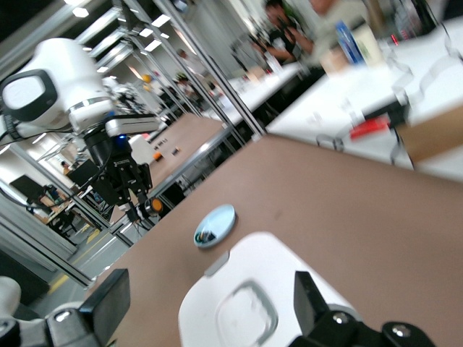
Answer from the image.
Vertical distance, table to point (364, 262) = 0 centimeters
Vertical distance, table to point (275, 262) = 15 centimeters
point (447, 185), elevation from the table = 0 centimeters
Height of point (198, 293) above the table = 15 centimeters
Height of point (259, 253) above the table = 15 centimeters
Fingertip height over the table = 38 centimeters
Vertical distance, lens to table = 47 centimeters
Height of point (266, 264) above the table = 15 centimeters
